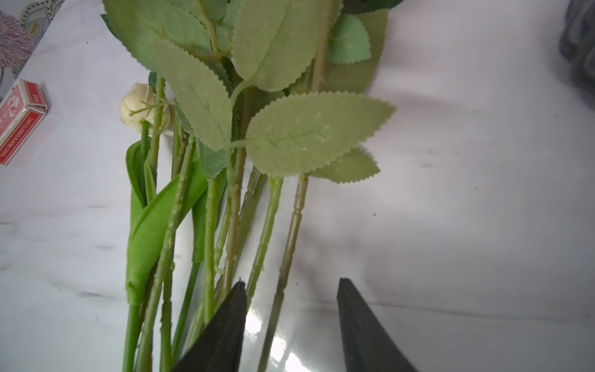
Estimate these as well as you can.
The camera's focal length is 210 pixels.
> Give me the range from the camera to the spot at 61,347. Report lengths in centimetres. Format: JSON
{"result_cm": 17}
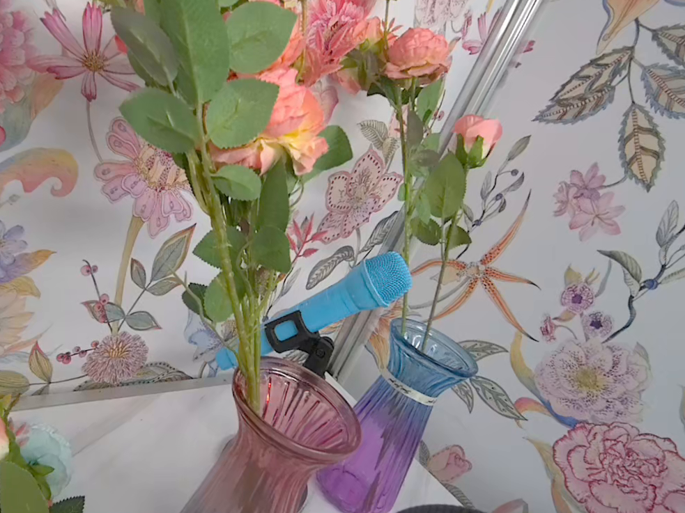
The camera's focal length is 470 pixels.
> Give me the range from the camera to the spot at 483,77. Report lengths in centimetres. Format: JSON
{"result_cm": 83}
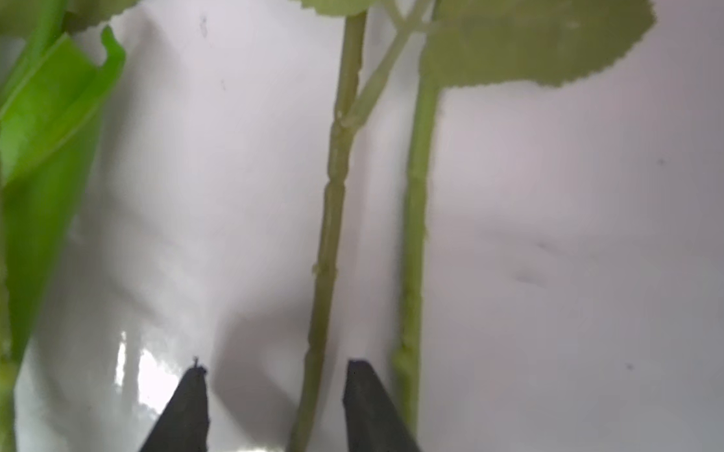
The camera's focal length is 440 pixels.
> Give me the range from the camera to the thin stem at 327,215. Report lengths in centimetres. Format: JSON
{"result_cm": 10}
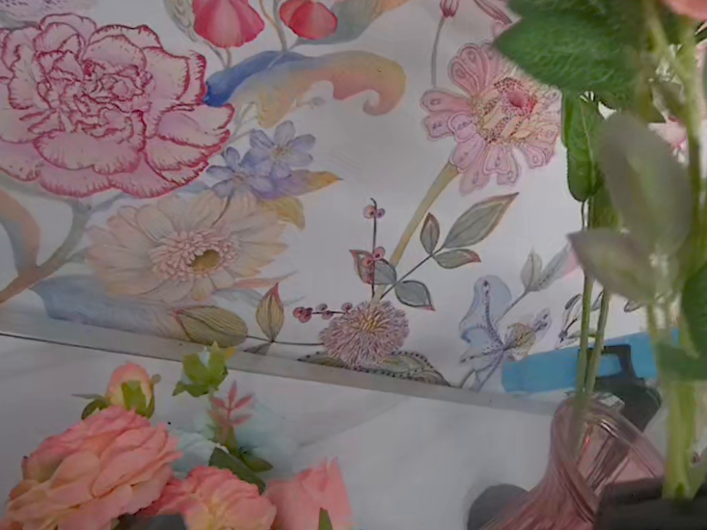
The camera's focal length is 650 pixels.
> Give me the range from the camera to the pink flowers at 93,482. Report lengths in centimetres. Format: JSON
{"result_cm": 33}
